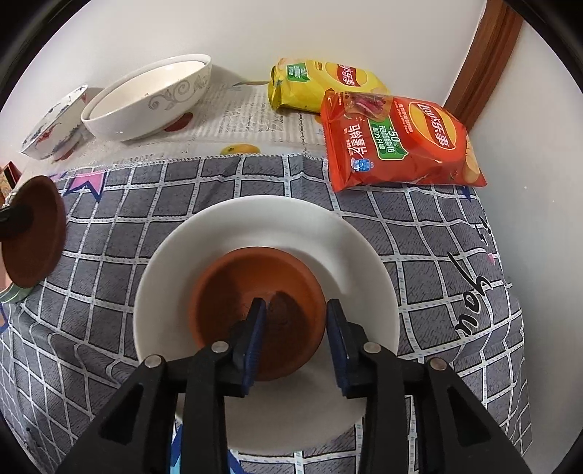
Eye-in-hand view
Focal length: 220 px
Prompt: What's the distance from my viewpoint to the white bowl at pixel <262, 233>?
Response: About 12.1 cm

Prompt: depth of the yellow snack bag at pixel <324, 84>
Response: About 21.9 cm

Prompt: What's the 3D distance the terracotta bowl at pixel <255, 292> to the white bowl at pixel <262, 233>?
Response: About 3.2 cm

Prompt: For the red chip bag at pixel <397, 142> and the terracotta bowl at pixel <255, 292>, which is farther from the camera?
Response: The red chip bag

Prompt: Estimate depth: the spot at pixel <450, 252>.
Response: About 17.9 cm

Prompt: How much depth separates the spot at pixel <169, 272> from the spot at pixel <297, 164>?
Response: About 9.6 cm

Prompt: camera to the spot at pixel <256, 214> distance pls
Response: About 11.6 cm

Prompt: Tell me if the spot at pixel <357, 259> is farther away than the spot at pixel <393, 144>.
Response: No

